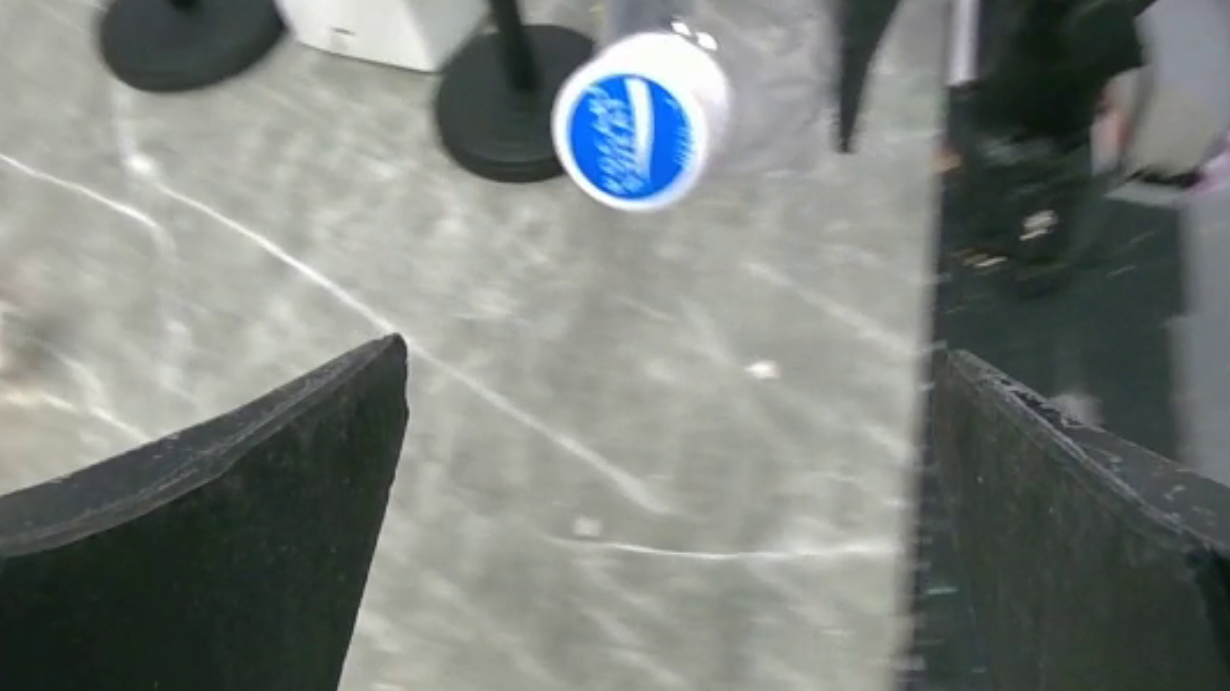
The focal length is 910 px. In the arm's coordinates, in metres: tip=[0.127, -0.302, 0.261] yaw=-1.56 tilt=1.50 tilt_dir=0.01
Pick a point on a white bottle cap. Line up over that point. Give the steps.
White bottle cap: pixel (641, 119)
Where the gripper would land: (707, 674)
Gap right in the picture ~ -0.007 m
Gap up in the picture ~ 0.046 m
Picture right, in the arm's axes = (cos(yaw), sin(yaw)) = (cos(-1.56), sin(-1.56)) = (0.011, -1.000)
Picture up, in the arm's axes = (-sin(yaw), cos(yaw)) = (1.000, 0.011)
Move = gap right * picture right + gap up * picture up = -0.007 * (0.011, -1.000) + 0.046 * (1.000, 0.011) = (0.046, 0.008) m
New position = tip + move = (0.127, -0.302) + (0.046, 0.008) = (0.173, -0.294) m
Distance to move = sqrt(0.046**2 + 0.008**2) = 0.047 m
Lined up to begin with (within 0.02 m)? 0.047 >= 0.02, so no
